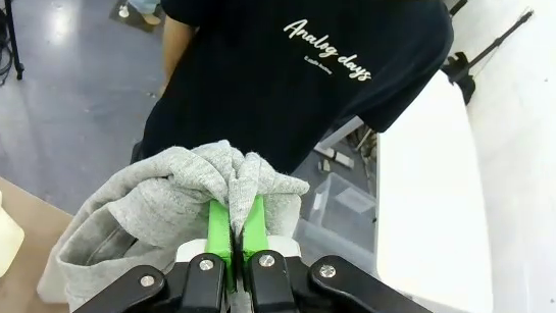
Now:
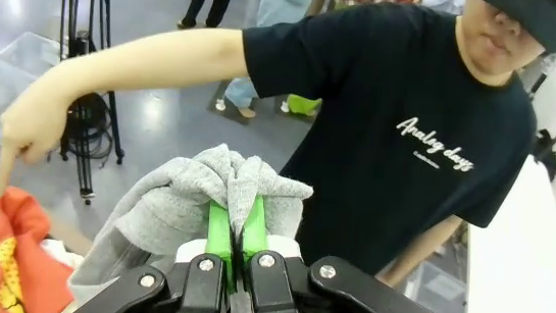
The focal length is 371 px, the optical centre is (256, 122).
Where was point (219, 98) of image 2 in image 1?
[123, 5]
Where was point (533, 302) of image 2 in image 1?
[446, 223]
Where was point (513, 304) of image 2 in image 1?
[425, 223]
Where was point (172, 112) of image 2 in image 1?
[74, 22]
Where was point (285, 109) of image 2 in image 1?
hidden
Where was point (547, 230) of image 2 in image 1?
[460, 151]
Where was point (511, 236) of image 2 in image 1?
[423, 153]
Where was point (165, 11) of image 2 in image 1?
out of view
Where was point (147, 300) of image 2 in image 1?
on the gripper
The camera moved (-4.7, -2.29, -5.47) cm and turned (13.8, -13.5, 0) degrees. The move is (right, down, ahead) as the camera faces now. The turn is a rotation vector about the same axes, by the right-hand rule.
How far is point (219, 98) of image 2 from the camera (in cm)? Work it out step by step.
Match in image 1: (123, 5)
Lens distortion: too large to triangulate
Depth by eye ≈ 243.3 cm
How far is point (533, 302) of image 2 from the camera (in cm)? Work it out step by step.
Match in image 1: (446, 223)
Lens distortion: too large to triangulate
Depth by eye ≈ 85.5 cm
